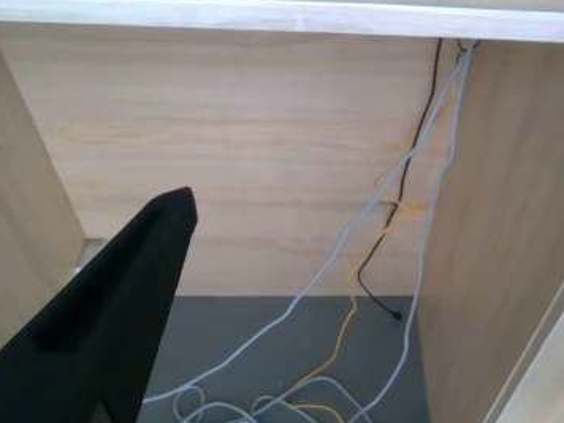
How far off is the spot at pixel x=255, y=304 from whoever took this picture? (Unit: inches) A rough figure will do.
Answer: That's 51 inches.
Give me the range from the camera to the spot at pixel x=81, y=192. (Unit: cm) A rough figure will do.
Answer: I'd estimate 113 centimetres.
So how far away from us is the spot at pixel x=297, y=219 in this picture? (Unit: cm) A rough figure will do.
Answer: Roughly 113 centimetres.
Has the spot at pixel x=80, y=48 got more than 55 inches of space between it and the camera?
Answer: no
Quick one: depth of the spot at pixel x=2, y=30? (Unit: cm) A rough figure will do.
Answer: Close to 91 centimetres.
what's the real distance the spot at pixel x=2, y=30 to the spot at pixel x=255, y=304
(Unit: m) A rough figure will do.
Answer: Estimated: 0.75 metres.
